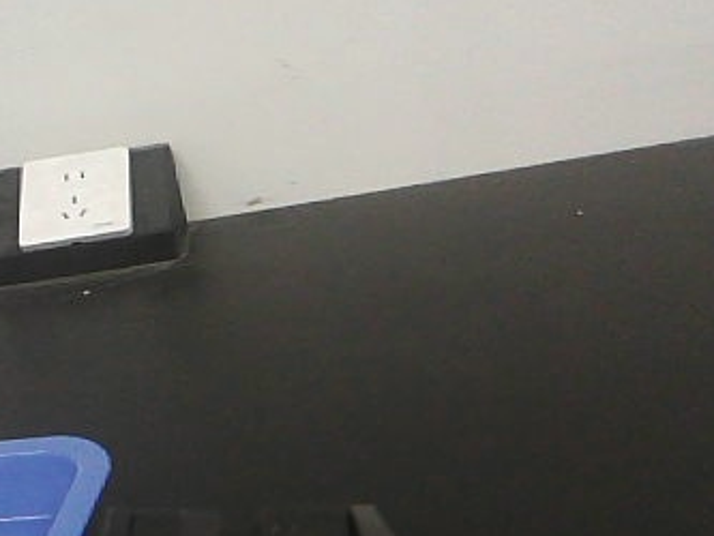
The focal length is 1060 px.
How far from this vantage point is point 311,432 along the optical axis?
0.51 metres

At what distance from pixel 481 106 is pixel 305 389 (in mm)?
379

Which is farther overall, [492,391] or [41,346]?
[41,346]

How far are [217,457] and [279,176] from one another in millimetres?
398

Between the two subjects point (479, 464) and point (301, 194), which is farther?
point (301, 194)

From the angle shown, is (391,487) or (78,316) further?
(78,316)

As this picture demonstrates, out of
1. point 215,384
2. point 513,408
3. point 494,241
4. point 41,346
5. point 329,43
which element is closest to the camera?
point 513,408

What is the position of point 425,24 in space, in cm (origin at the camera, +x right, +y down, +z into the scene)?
(5.1, -18.6, 82.9)

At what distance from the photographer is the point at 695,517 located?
0.41 meters

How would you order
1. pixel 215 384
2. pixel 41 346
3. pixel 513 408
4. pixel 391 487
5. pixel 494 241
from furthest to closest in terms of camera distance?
pixel 494 241 > pixel 41 346 > pixel 215 384 > pixel 513 408 > pixel 391 487

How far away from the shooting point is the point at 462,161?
0.87m

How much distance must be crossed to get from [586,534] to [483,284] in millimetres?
260

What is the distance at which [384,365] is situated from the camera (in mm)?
567

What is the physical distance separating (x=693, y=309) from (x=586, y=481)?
17.2 centimetres

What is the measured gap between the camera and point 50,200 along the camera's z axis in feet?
2.61

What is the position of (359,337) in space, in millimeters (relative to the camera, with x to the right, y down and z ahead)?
(1, 40, 605)

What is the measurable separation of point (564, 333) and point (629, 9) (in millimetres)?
361

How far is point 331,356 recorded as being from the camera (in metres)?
0.59

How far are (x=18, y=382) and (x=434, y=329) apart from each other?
0.24 metres

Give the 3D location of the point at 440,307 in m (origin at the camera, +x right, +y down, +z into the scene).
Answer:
(0.049, 0.024, 0.629)

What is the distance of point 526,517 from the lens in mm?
424

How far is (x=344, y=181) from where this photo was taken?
2.836ft

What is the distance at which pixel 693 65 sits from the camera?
85.8 centimetres
